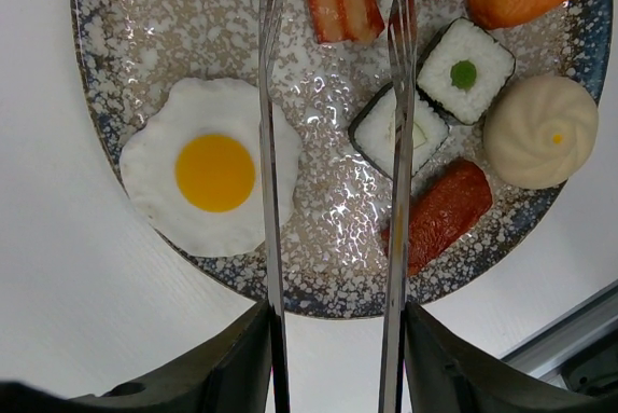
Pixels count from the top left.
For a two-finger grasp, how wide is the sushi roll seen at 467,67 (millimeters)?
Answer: roughly 42 mm
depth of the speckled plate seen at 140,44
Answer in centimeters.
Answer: Roughly 20.2 cm from the viewpoint.
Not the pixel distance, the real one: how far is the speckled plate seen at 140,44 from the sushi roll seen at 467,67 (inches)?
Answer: They're about 6.4 in apart.
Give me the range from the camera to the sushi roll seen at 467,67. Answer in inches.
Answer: Looks like 8.3 in.
